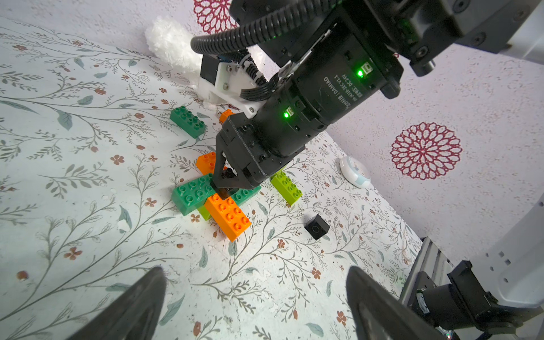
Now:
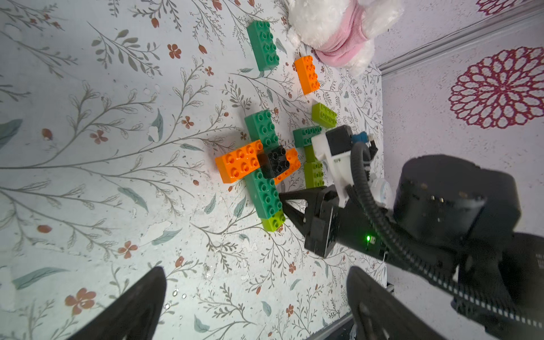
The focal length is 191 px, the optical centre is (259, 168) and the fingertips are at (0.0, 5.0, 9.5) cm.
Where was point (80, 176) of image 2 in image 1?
[64, 297]
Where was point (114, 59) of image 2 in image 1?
[68, 189]
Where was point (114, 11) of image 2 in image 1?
[58, 157]
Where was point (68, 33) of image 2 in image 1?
[23, 190]
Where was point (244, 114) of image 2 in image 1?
[197, 172]
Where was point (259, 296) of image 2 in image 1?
[300, 320]
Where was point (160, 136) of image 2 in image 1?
[130, 224]
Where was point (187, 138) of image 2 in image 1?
[155, 214]
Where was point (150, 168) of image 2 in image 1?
[130, 256]
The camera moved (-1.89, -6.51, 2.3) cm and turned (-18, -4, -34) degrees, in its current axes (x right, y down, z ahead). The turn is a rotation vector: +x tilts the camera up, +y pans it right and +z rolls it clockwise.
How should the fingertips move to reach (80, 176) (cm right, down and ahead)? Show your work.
Same point in image 1: (64, 297)
Lens distortion: small, but non-square pixels can throw off triangulation
Depth by eye ~ 16.7 cm
Right of the camera = (x - centre x) * depth / focal length = (80 - 259) * 16.7 / 191 = -15.7 cm
Down from the camera = (y - centre y) * depth / focal length = (176 - 168) * 16.7 / 191 = 0.7 cm
From the fingertips = (right, down, depth) - fingertips = (-15.7, 0.7, 16.7) - (0.0, 5.0, 9.5) = (-15.7, -4.3, 7.2) cm
Between the fingers? no
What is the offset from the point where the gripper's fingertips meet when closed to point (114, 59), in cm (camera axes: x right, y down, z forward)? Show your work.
Same point in image 1: (68, 189)
Lens distortion: small, but non-square pixels can throw off triangulation
Depth by eye ~ 18.9 cm
Right of the camera ~ -14.3 cm
Down from the camera ~ -10.1 cm
From the fingertips = (right, down, depth) - fingertips = (-14.3, -10.1, 18.9) - (0.0, 5.0, 9.5) = (-14.3, -15.1, 9.4) cm
Between the fingers? no
